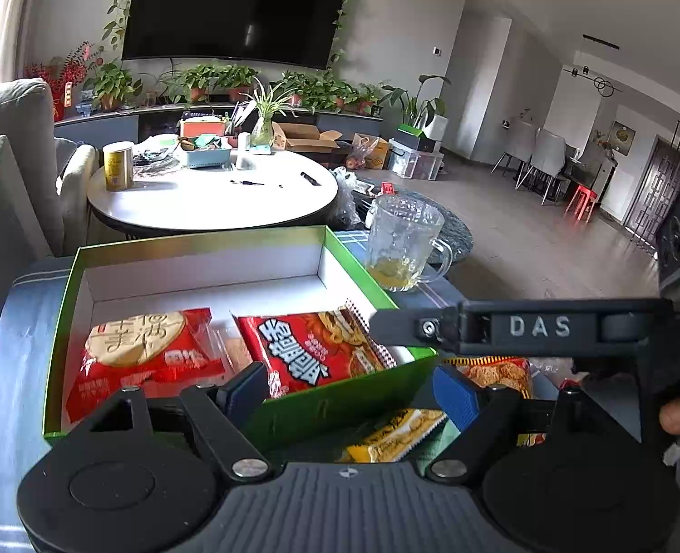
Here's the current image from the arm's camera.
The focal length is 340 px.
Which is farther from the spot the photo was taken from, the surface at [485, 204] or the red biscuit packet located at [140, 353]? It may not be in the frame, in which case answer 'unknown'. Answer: the surface at [485, 204]
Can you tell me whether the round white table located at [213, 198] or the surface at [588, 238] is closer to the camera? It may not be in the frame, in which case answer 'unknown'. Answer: the round white table located at [213, 198]
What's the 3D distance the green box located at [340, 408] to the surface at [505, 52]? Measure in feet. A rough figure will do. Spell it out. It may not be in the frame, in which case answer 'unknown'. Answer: fifteen feet
